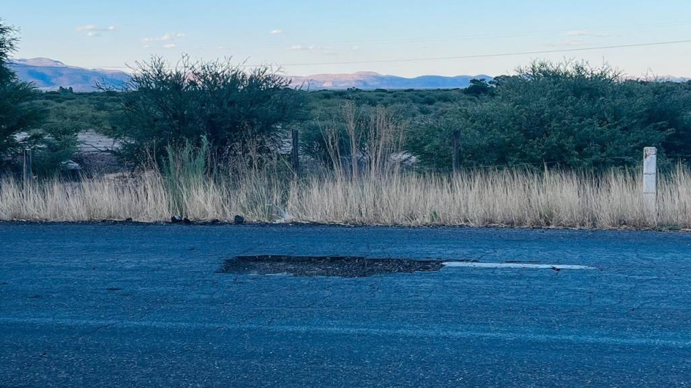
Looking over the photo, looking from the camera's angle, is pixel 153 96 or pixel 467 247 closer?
pixel 467 247

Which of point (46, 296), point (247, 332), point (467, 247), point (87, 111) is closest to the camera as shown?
point (247, 332)

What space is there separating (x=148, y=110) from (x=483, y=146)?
7.89m

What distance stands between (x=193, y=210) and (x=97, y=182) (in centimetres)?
247

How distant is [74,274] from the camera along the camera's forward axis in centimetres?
741

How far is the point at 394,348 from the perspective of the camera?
5.02 m

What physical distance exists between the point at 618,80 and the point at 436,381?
1743 centimetres

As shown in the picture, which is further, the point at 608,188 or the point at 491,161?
the point at 491,161

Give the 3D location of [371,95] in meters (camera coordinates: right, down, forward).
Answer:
(2.64, -9.93, 74.19)

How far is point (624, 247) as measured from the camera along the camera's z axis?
8594 millimetres

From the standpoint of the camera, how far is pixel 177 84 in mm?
17438

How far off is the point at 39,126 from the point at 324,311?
17275 millimetres

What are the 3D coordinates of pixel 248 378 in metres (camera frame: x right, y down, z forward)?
(-0.59, 1.13, 4.52)

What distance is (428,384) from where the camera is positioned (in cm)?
438

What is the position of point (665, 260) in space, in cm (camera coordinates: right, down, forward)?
(338, 71, 782)

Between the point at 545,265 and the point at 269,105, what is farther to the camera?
the point at 269,105

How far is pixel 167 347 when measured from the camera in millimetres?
5117

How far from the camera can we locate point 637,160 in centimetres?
1697

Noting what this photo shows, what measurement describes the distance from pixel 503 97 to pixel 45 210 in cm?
1172

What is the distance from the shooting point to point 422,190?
1225 centimetres

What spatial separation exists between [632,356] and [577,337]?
1.51ft

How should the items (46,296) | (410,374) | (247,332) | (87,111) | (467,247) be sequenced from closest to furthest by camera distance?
(410,374) → (247,332) → (46,296) → (467,247) → (87,111)

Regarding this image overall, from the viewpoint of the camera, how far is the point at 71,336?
211 inches
